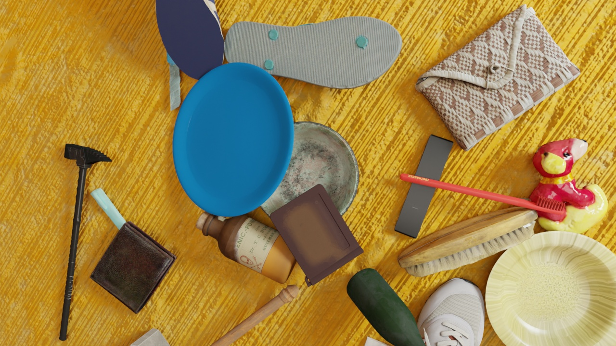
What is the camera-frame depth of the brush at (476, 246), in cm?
61.2
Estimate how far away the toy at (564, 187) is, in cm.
59.7
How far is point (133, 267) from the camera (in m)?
0.68
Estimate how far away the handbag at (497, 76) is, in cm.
60.7
